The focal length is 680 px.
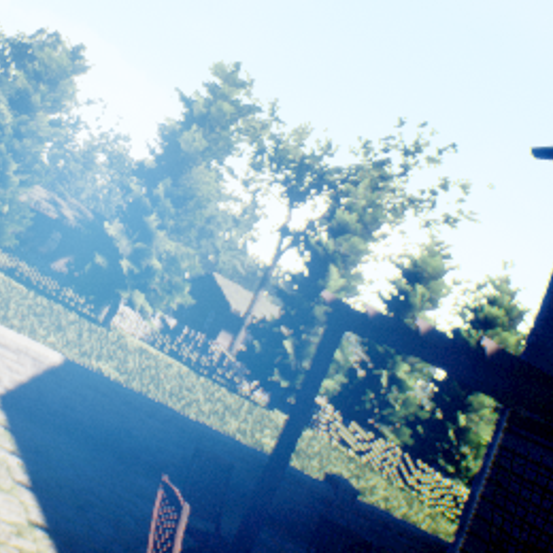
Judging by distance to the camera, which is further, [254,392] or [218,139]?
[254,392]

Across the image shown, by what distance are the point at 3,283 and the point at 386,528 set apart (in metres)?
16.7

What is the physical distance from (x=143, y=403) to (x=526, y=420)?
509cm

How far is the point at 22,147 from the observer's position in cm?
2698

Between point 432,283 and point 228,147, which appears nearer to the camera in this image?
point 228,147

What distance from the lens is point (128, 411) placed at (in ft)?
34.3

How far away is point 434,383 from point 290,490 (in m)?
32.2

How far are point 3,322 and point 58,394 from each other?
636cm

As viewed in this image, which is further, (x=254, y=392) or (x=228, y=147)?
(x=254, y=392)

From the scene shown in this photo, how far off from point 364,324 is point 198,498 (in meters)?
2.72

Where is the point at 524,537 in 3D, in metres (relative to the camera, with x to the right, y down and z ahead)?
(2.77, 2.94, 9.90)

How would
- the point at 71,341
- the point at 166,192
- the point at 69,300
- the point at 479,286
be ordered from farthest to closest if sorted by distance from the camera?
the point at 479,286
the point at 69,300
the point at 166,192
the point at 71,341

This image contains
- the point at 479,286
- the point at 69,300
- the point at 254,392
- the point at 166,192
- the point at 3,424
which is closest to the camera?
the point at 3,424

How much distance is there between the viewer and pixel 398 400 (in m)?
40.4

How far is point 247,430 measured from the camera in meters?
21.9

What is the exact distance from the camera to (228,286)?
6335cm

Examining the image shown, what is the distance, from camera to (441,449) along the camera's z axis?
42090 millimetres

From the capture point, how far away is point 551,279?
35.4 feet

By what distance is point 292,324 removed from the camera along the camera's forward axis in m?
36.3

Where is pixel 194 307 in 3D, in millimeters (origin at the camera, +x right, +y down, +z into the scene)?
(-7923, 2605, 65126)

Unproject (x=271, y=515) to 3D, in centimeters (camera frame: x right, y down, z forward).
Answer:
(-25, 359, 1190)

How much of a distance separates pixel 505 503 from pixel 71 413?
18.7 feet

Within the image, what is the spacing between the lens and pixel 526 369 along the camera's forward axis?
6.95 meters
